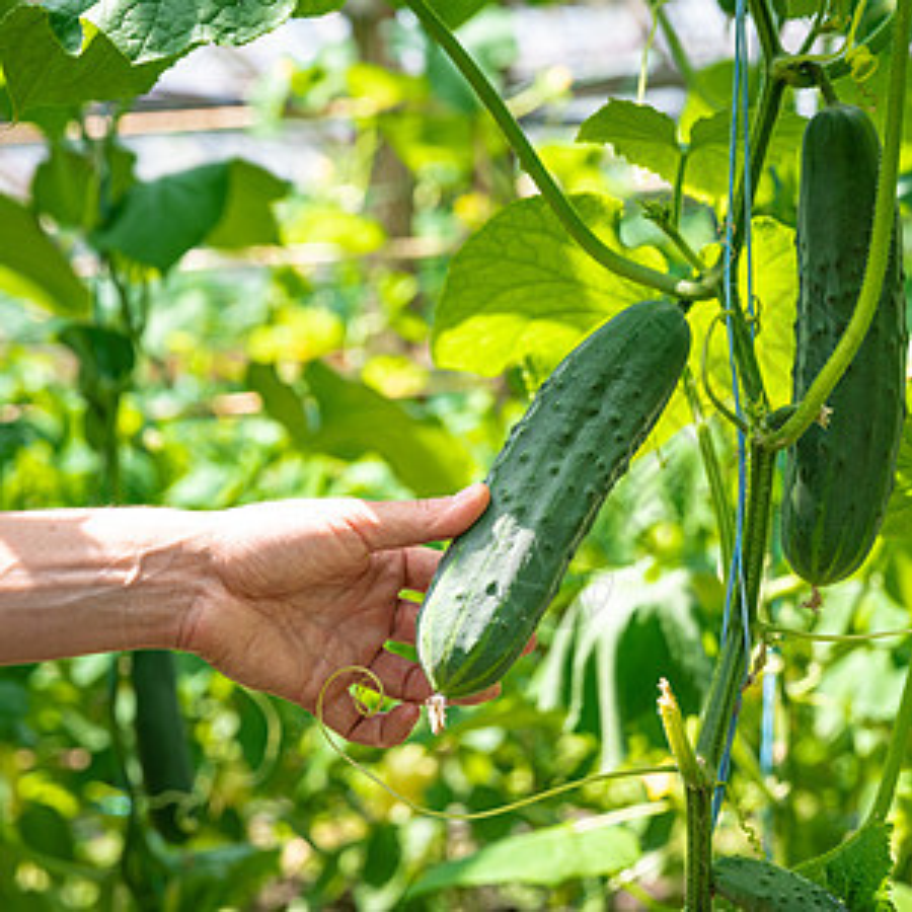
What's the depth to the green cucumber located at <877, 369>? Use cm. About 82.6 cm.
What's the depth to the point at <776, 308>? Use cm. About 105.6 cm.
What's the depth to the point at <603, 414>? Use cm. About 83.3 cm.
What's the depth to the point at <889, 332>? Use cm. About 83.2 cm.
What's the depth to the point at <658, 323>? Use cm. About 84.7 cm.
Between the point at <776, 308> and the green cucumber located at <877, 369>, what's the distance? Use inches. I get 9.2 in.
